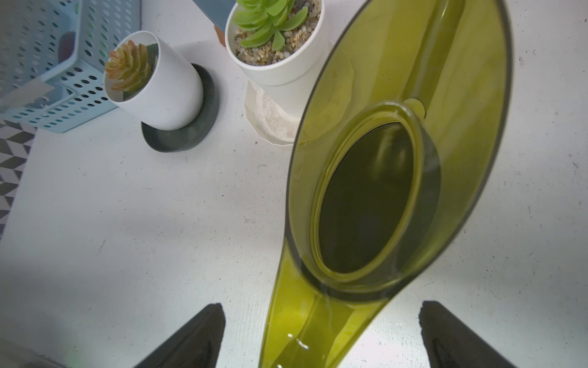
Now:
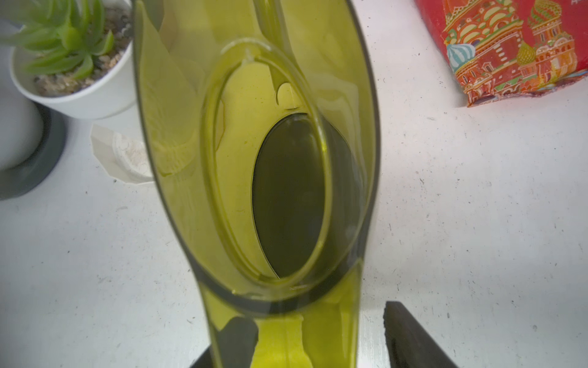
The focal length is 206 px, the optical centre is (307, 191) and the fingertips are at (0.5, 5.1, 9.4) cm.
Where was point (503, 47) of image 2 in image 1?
out of view
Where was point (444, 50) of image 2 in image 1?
out of view
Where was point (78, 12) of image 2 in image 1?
out of view
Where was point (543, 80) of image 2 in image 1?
out of view
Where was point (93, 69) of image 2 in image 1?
[284, 44]
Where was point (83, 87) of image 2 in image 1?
[274, 58]
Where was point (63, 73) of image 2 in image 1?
[258, 47]
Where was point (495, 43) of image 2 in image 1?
out of view
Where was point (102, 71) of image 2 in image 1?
[286, 46]
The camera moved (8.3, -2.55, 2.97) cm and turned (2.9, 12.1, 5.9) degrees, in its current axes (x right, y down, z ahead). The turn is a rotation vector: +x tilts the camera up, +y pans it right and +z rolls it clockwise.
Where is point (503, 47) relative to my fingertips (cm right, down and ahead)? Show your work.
Match in image 1: out of view, so can't triangulate
Depth ≈ 18.9 cm
Right of the camera ≈ 17.9 cm
Down from the camera ≈ -12.5 cm
From the fingertips = (right, down, depth) - fingertips = (17.9, -12.5, 18.9) - (0.5, 5.1, 9.4) = (17.4, -17.6, 9.5) cm
Would closing now pinch that exact spot? no
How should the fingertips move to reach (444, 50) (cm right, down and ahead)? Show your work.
Match in image 1: out of view, so can't triangulate
Depth ≈ 21.7 cm
Right of the camera ≈ 14.4 cm
Down from the camera ≈ -14.0 cm
From the fingertips = (right, down, depth) - fingertips = (14.4, -14.0, 21.7) - (0.5, 5.1, 9.4) = (13.9, -19.1, 12.3) cm
Would closing now pinch that exact spot? no
